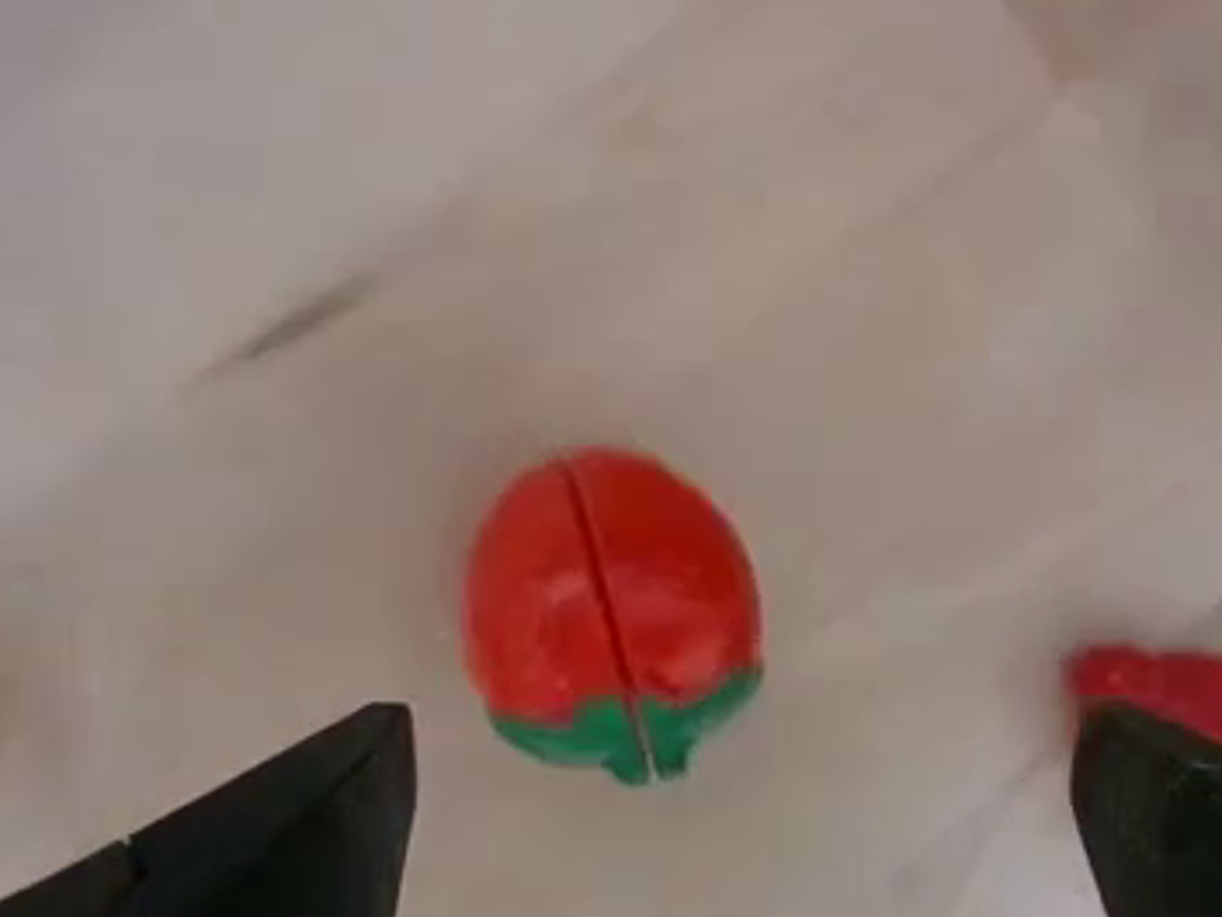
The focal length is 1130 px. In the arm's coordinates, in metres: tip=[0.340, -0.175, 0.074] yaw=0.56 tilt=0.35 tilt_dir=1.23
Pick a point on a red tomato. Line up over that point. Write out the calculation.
Red tomato: pixel (609, 616)
Spot straight below the gripper: (622, 673)
Gap right in the picture: about -0.001 m
Gap up in the picture: about 0.008 m
Picture right, in the arm's axes = (cos(yaw), sin(yaw)) = (cos(0.56), sin(0.56)) = (0.847, 0.531)
Picture up, in the arm's axes = (-sin(yaw), cos(yaw)) = (-0.531, 0.847)
Move = gap right * picture right + gap up * picture up = -0.001 * (0.847, 0.531) + 0.008 * (-0.531, 0.847) = (-0.005, 0.006) m
Goal = tip + move = (0.340, -0.175) + (-0.005, 0.006) = (0.335, -0.169) m
Length of the move = sqrt((-0.005)^2 + 0.006^2) = 0.008 m
Already lined up (within 0.02 m)? 0.008 < 0.02, so yes
